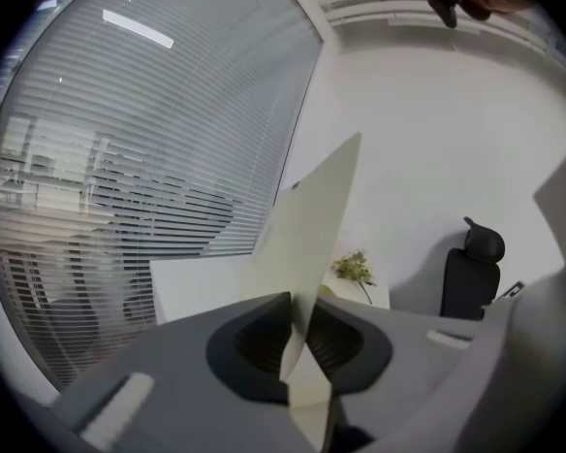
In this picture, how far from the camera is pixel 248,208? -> 64.6 cm
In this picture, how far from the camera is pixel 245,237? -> 67.3 cm
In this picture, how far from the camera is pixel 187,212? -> 44.8 cm
